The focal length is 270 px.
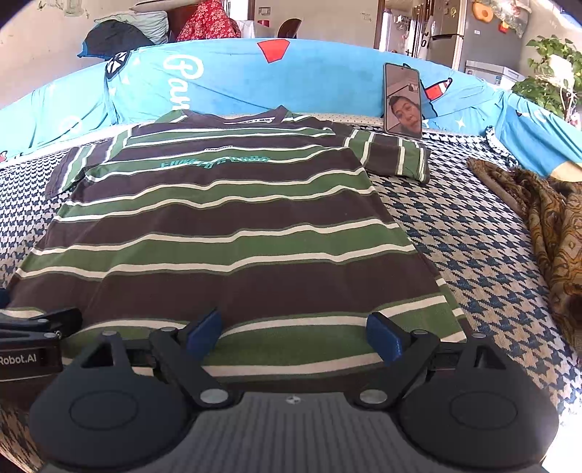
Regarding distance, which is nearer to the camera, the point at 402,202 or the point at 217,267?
the point at 217,267

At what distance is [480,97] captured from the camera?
17.33 inches

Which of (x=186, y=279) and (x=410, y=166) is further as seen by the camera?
(x=410, y=166)

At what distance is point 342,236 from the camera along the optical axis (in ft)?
0.703

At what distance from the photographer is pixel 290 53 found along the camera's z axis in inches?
16.12

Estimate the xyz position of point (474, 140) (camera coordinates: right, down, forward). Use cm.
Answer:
(40.8, -25.2, 47.1)

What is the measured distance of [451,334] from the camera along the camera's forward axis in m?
0.145

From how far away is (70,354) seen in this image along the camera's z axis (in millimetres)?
123

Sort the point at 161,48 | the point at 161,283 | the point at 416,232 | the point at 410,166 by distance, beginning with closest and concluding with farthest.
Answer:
the point at 161,283, the point at 416,232, the point at 410,166, the point at 161,48

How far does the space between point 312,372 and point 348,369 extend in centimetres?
2.0

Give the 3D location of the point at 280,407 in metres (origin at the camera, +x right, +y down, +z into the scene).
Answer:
(-0.003, 0.034, 0.052)

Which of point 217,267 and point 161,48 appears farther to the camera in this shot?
point 161,48

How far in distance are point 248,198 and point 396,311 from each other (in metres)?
0.170

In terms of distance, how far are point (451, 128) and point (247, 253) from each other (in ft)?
1.818

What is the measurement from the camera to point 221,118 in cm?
40.8

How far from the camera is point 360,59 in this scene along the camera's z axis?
0.421 meters

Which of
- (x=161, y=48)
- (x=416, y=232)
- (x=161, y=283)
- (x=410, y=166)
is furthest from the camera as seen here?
(x=161, y=48)

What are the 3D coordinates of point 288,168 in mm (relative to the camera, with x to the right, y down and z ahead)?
(-5, -97, 303)

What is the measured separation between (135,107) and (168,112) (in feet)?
0.331

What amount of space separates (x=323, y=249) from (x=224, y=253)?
0.075 m

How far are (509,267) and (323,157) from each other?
23.7 centimetres

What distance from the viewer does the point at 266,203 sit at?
249 mm

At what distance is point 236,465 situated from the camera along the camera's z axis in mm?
36
